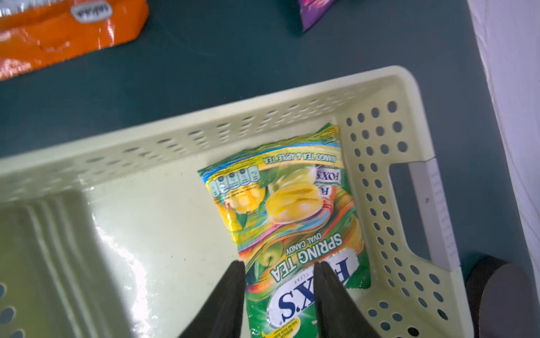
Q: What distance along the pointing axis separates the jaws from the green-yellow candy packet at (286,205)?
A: Around 2.8 inches to go.
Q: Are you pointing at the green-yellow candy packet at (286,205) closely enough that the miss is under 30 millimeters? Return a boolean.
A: True
